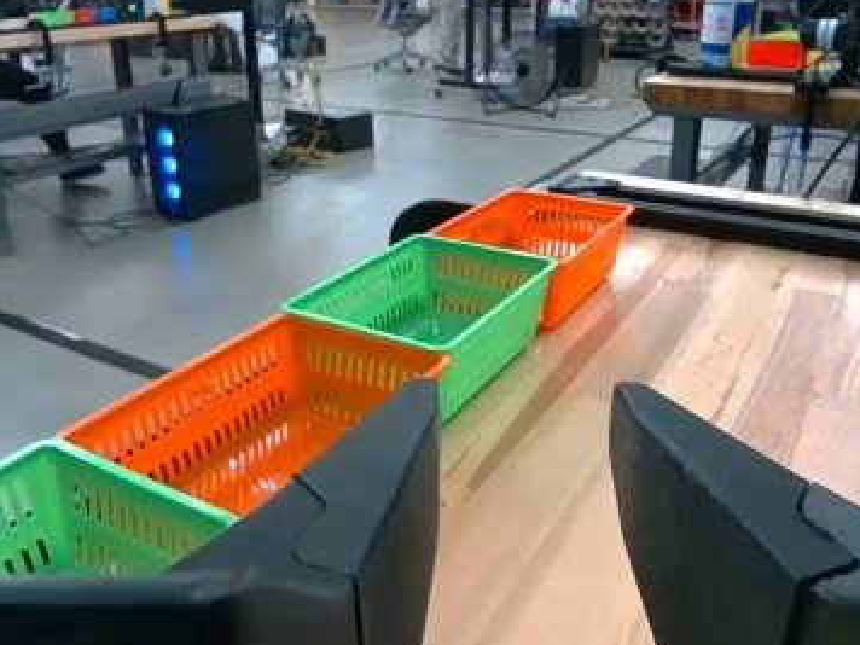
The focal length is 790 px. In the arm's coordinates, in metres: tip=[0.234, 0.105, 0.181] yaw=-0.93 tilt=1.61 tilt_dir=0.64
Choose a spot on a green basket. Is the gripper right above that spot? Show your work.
Green basket: pixel (56, 513)
Going straight down, the gripper lands: below the image
Error right in the image ≈ -0.180 m
Error up in the image ≈ 0.180 m
Image right, in the arm's axes = (cos(yaw), sin(yaw)) = (cos(-0.93), sin(-0.93)) = (0.598, -0.802)
Image up, in the arm's axes = (-sin(yaw), cos(yaw)) = (0.802, 0.598)
Move = error right × image right + error up × image up = -0.180 × (0.598, -0.802) + 0.180 × (0.802, 0.598) = (0.037, 0.252) m
Goal = tip + move = (0.234, 0.105) + (0.037, 0.252) = (0.271, 0.357) m
Distance to move = √(0.037² + 0.252²) = 0.255 m
Lined up (within 0.02 m)? 0.255 ≥ 0.02, so no
